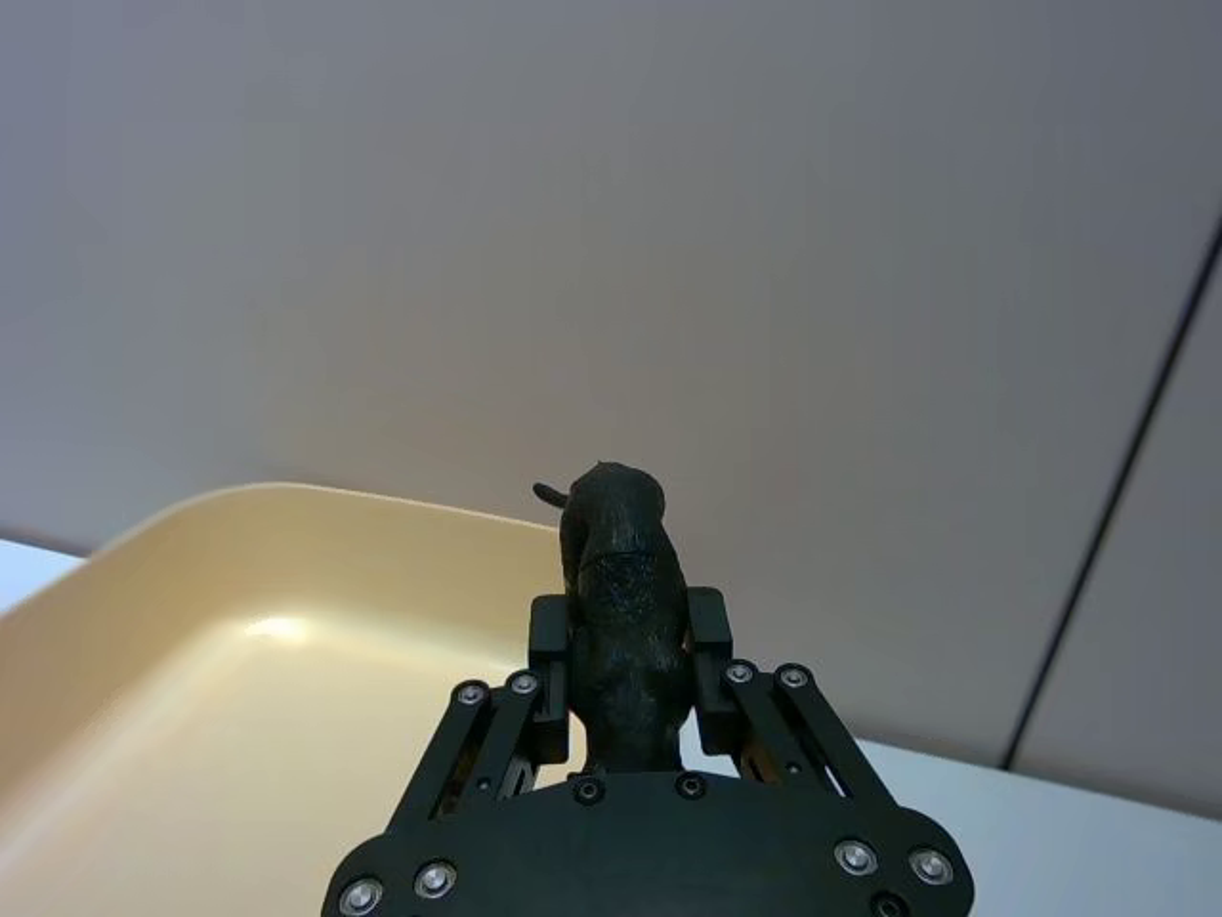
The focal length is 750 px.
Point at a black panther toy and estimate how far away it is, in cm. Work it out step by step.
Pixel: (615, 543)
Opposite edges: (574, 627), (685, 608)
Size in pixels = sqrt((685 - 574)**2 + (627 - 608)**2) = 113 px
Real size ~ 2.5 cm
Distance from the camera = focal length * real size / size in pixels = 750 * 2.5 / 113 = 16.6 cm
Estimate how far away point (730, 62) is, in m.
0.26
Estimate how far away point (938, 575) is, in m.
0.32
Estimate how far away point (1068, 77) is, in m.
0.24
